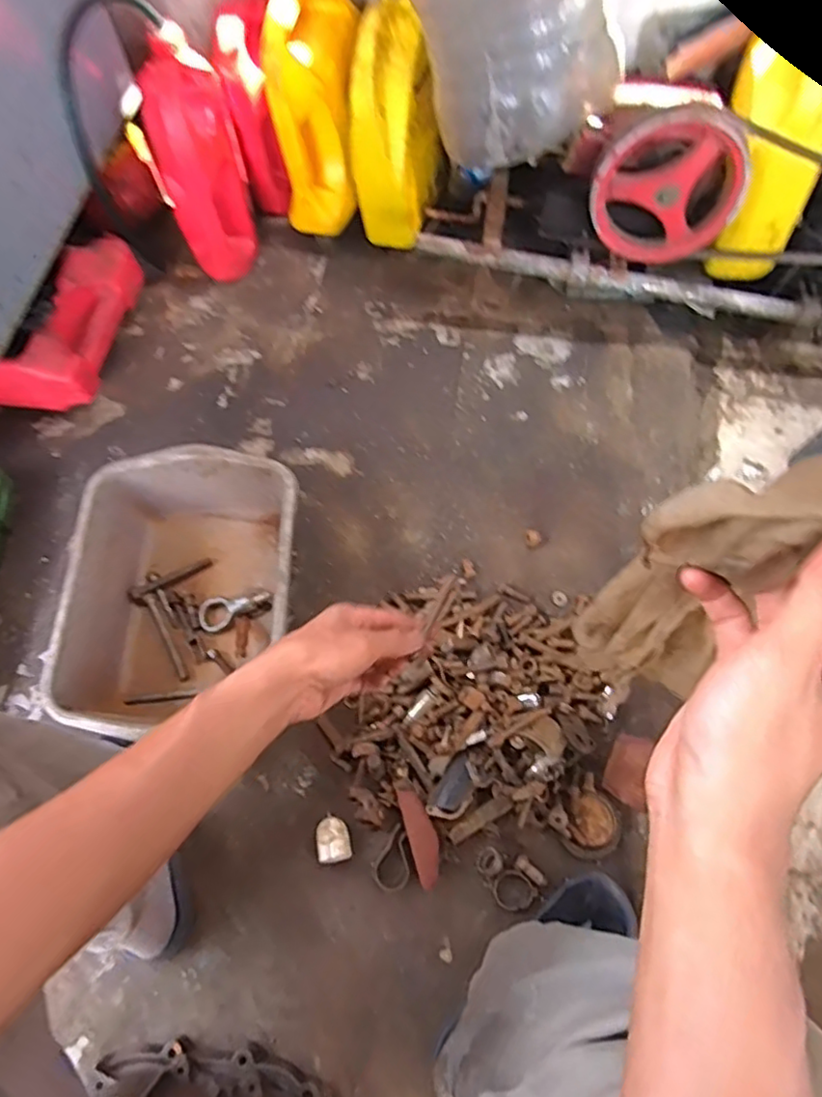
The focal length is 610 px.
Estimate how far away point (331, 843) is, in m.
0.682
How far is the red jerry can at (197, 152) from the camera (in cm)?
96.3
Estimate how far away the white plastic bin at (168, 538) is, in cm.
77.6
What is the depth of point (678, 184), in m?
0.790
